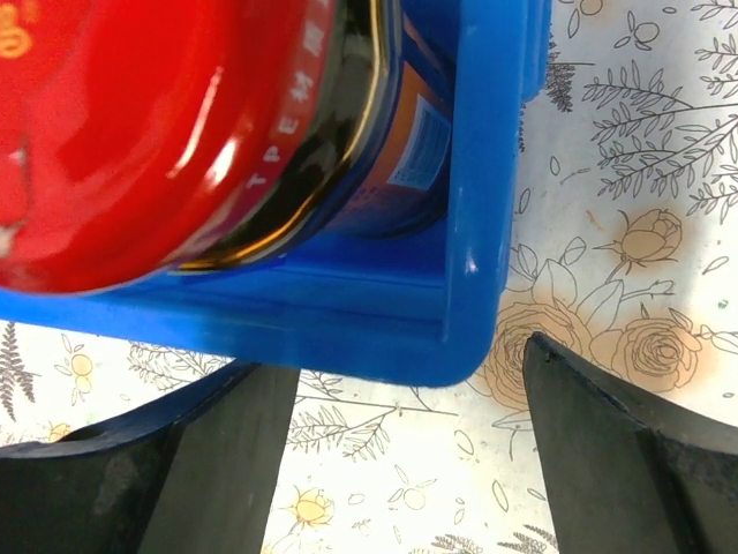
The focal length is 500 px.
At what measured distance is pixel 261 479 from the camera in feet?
0.389

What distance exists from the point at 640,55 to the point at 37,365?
0.300 meters

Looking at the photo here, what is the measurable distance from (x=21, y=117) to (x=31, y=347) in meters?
0.259

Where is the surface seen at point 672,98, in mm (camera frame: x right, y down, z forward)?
(97, -57, 150)

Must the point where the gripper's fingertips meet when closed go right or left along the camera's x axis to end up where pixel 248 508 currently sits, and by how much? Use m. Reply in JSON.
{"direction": "left", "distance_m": 0.038}

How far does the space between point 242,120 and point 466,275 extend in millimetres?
59

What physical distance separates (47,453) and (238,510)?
4.9 centimetres

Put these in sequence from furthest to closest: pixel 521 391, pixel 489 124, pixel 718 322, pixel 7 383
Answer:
pixel 7 383
pixel 521 391
pixel 718 322
pixel 489 124

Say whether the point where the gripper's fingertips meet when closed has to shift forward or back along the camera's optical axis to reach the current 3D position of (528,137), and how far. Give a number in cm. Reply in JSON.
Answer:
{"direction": "forward", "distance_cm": 1.9}

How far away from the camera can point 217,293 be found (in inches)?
4.95

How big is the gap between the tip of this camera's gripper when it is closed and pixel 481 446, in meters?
0.066

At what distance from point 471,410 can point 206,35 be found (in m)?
0.167

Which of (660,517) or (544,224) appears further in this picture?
(544,224)

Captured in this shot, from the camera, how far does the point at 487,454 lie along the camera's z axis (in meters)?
0.186

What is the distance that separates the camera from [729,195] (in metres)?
0.147

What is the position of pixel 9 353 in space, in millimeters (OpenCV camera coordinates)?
(-183, 39, 270)

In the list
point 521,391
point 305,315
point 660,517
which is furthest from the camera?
point 521,391

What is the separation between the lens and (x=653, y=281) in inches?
6.23

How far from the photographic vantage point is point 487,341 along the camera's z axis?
96mm

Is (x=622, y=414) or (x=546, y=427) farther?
(x=546, y=427)

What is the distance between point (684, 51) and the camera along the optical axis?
0.147 metres

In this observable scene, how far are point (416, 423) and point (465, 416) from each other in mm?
20

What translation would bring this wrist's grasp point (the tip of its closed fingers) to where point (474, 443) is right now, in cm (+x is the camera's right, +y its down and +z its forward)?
(2.8, 4.4, 3.9)

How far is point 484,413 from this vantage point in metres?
0.185

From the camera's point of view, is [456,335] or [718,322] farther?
[718,322]

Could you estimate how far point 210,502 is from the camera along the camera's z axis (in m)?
0.091

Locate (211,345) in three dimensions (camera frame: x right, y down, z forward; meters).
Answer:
(-0.035, 0.016, 0.116)
